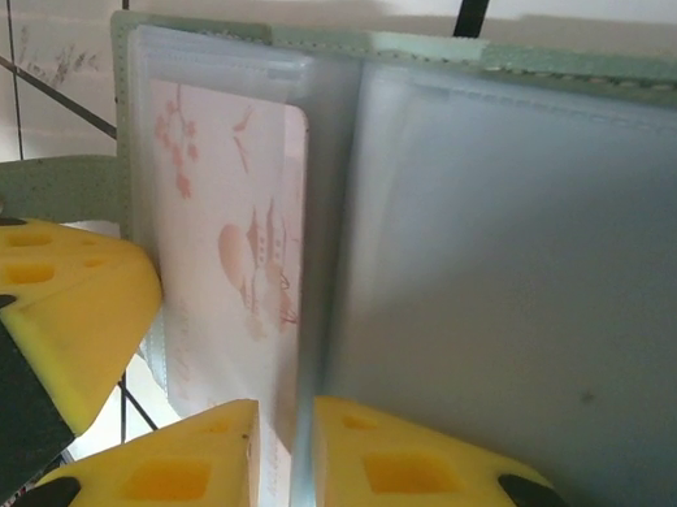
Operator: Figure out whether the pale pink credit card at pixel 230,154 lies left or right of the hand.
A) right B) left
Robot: B)
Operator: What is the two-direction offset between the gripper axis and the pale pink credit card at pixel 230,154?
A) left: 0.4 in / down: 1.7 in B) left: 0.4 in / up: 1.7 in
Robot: B)
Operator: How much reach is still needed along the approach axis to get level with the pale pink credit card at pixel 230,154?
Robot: 0.8 in
